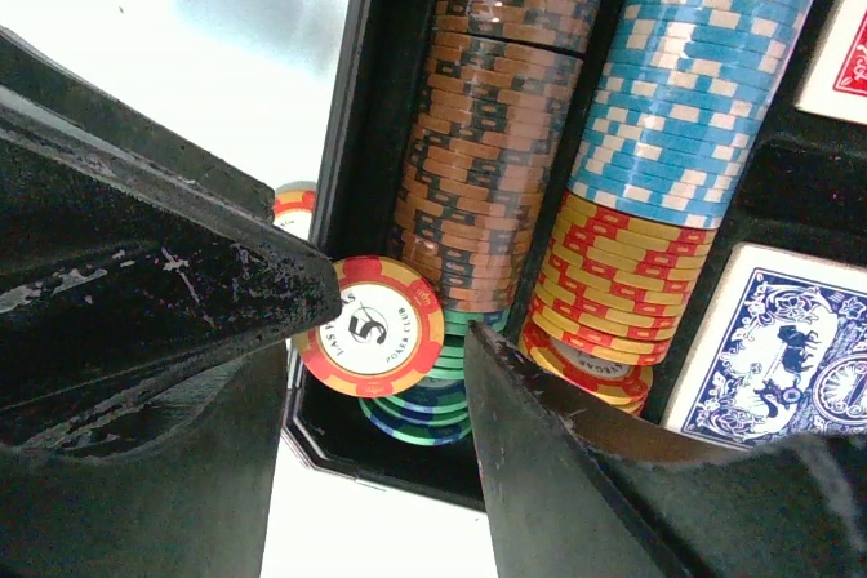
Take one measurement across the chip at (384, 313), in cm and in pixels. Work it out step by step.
Real size ≈ 3.8 cm
Opposite edges: (341, 391), (410, 268)
Size in pixels = sqrt((410 - 341)^2 + (391 - 268)^2) = 141 px
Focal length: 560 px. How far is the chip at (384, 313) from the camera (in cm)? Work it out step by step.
Distance from the camera = focal length * real size / size in pixels = 560 * 3.8 / 141 = 15.1 cm
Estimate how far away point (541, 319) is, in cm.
15.4
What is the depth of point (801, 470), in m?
0.035
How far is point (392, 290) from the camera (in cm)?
14.3
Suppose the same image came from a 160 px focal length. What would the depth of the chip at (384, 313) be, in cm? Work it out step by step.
Distance from the camera = focal length * real size / size in pixels = 160 * 3.8 / 141 = 4.3 cm
